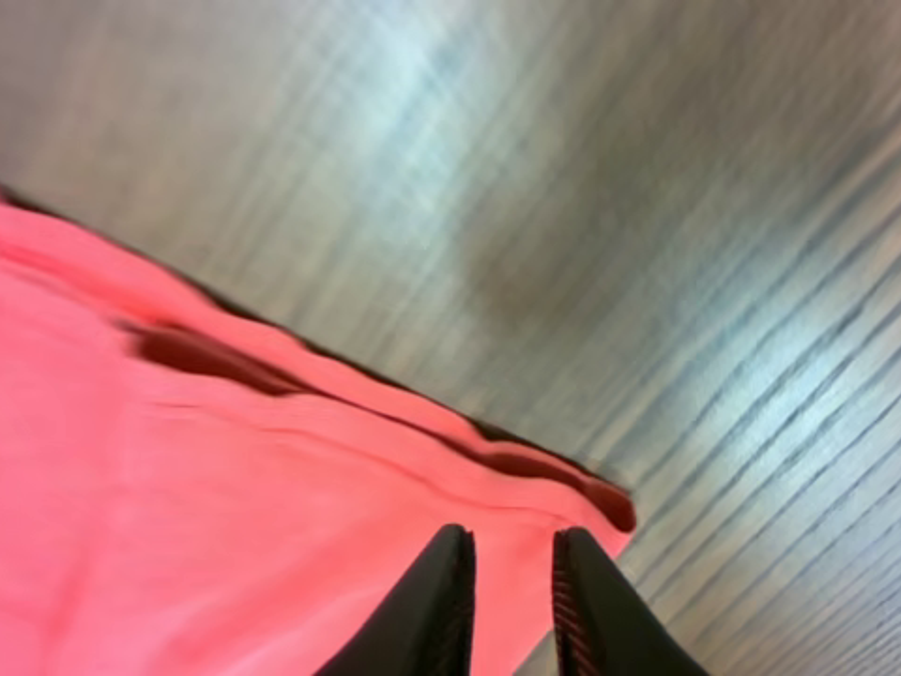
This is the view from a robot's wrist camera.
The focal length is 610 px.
I need to know whether the fabric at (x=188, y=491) is less than 0.09 m from the hand's fingertips. Answer: no
